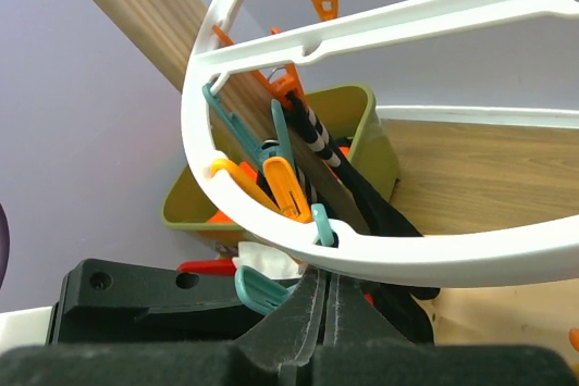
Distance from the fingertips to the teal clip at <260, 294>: four centimetres.
